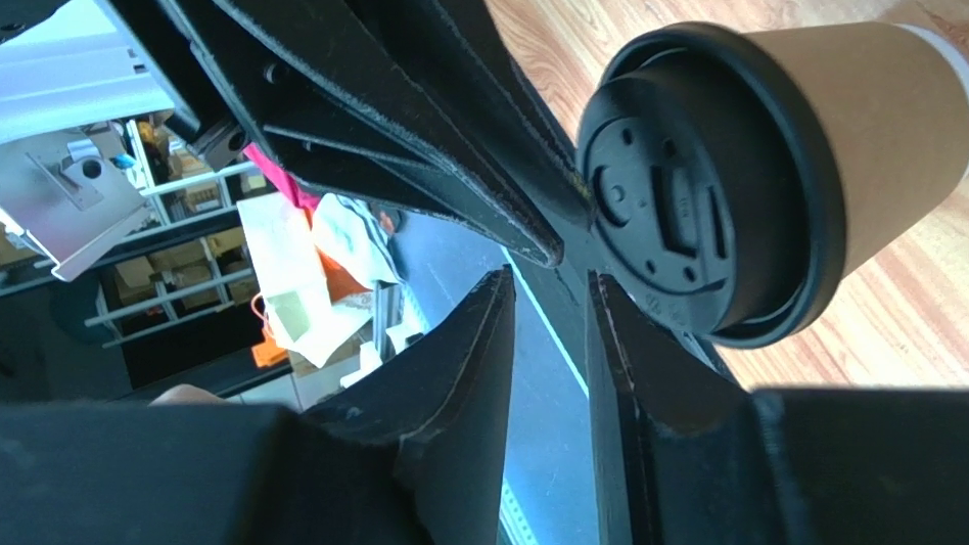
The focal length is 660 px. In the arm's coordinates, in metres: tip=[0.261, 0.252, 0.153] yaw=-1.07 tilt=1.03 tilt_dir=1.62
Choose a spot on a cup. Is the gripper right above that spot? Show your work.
Cup: at (886, 117)
Going straight down, the gripper lands at: (676, 231)
Offset right in the image ≈ 0.023 m
Offset up in the image ≈ 0.029 m
Image right, in the arm's axes = (cos(yaw), sin(yaw)) = (cos(-1.07), sin(-1.07)) = (0.480, -0.877)
Image up, in the arm's axes = (-sin(yaw), cos(yaw)) = (0.877, 0.480)
Move = offset right × image right + offset up × image up = 0.023 × (0.480, -0.877) + 0.029 × (0.877, 0.480) = (0.036, -0.006) m
Goal = tip + move = (0.261, 0.252) + (0.036, -0.006) = (0.297, 0.246) m
Length of the move = √(0.036² + (-0.006)²) = 0.036 m
Lined up (within 0.02 m)? 0.036 ≥ 0.02, so no
